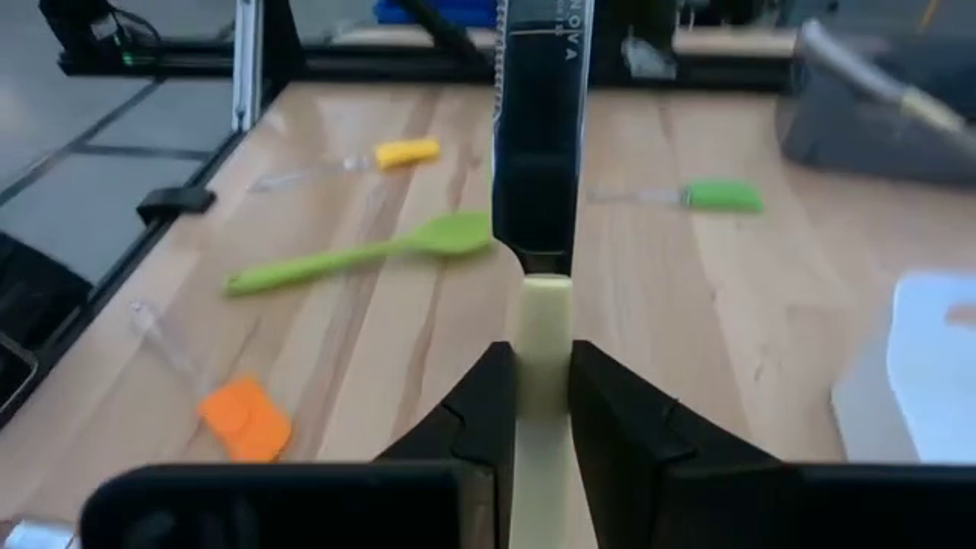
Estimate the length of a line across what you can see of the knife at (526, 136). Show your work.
True span ≈ 1.5 cm
Edge pixels: (494, 135), (579, 138)
Span in pixels = √((579 - 494)² + (138 - 135)²) = 85 px
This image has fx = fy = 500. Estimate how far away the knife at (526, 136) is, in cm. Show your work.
Distance = focal length × true span / span in pixels = 500 × 1.5 / 85 = 8.8 cm
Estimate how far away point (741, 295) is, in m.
0.339
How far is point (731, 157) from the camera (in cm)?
45.3
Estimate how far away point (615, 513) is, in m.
0.075
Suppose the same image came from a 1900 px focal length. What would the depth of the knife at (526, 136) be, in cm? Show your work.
Distance = focal length × true span / span in pixels = 1900 × 1.5 / 85 = 33.5 cm
